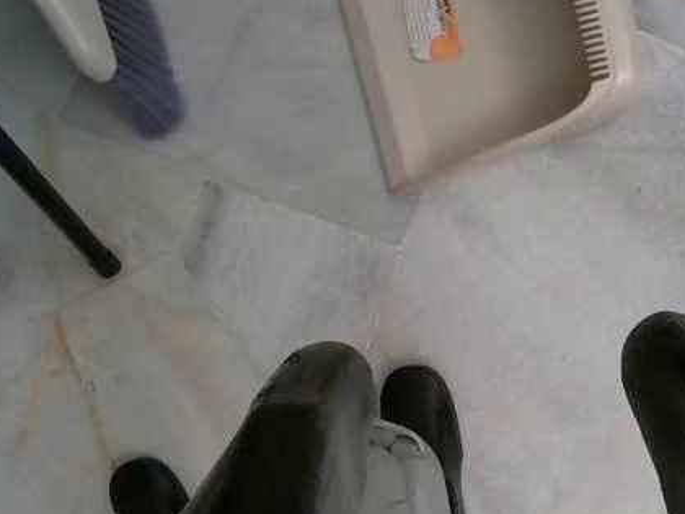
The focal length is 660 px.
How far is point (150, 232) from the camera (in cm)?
64.0
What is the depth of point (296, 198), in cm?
63.1
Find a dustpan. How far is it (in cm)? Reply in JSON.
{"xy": [488, 59], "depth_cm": 60.5}
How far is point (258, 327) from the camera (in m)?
0.637
